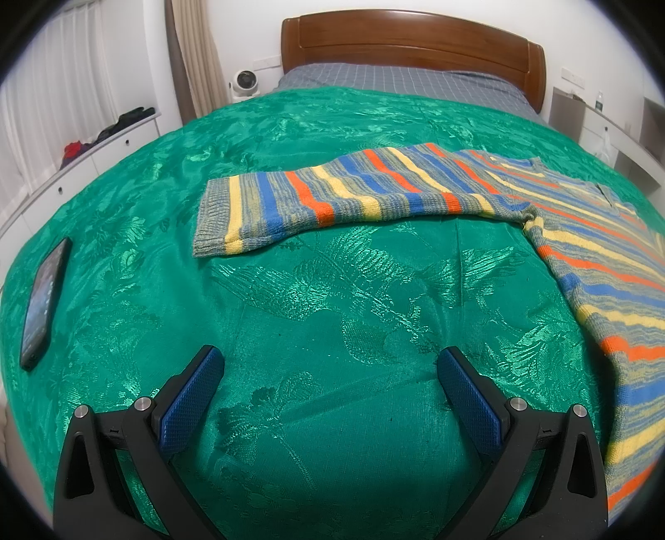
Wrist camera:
Question: Checking: how far is the green bedspread at pixel <324, 316> from my camera right now (centimeters)?
Answer: 10.8

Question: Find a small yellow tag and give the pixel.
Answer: not visible

